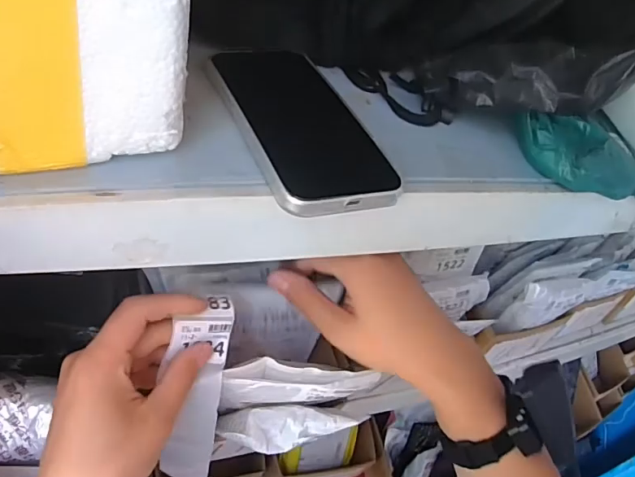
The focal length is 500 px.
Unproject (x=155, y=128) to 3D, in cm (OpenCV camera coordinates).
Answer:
(-7.5, -5.3, 22.4)

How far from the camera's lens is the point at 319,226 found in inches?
11.02

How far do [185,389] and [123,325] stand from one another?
5.7cm

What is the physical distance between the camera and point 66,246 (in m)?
0.225

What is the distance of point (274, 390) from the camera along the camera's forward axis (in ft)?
1.036

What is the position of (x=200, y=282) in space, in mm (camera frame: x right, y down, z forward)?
(-91, 34, 382)

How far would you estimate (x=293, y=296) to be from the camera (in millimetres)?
336

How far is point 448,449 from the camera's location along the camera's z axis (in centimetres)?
33.3

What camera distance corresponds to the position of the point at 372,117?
1.069 feet

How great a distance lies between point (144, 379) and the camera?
0.960 ft

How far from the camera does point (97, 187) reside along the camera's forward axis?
0.731 feet

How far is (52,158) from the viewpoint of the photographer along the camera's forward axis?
0.699ft

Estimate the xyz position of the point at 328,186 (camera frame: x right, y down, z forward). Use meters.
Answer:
(0.006, -0.025, 0.249)
